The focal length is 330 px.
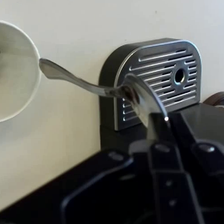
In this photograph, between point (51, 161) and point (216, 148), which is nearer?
point (216, 148)

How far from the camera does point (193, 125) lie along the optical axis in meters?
0.510

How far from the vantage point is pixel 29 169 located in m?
0.453

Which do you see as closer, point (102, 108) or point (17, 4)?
point (17, 4)

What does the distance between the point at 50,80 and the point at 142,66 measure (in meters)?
0.139

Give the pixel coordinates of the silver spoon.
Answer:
(139, 95)

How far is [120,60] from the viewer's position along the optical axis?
466 mm

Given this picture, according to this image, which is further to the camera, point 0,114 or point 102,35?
point 102,35

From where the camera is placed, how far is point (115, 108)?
1.547 ft

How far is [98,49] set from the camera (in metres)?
0.475

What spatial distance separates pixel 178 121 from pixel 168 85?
0.384 metres

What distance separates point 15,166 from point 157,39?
11.86 inches

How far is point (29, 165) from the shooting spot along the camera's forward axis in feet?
1.476

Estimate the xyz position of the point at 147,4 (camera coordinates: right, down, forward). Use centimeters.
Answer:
(5.6, -16.9, 51.3)

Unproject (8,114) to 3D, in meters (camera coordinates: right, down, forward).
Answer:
(-0.092, 0.002, 0.292)

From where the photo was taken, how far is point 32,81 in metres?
0.305

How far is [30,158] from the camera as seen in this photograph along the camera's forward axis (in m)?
0.448

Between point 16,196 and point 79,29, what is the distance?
0.800ft
